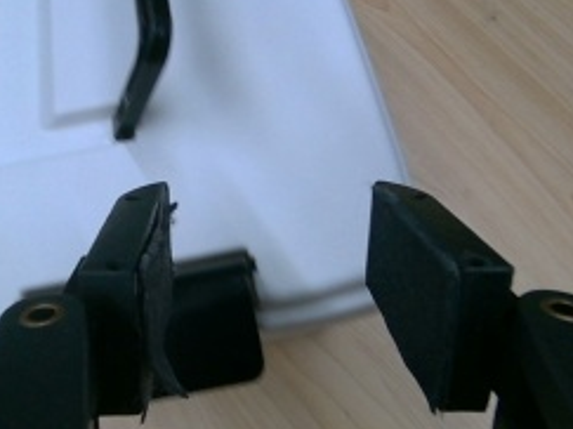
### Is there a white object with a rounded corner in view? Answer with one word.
Yes

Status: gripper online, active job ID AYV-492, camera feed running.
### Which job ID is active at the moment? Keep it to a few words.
Job AYV-492

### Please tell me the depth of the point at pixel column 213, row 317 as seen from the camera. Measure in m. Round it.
Its depth is about 0.17 meters.

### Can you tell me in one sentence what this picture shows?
Two black gripper jaws reach over a large white object with black fittings, which rests on a light brown wood-look surface.

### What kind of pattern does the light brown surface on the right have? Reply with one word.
Woodgrain

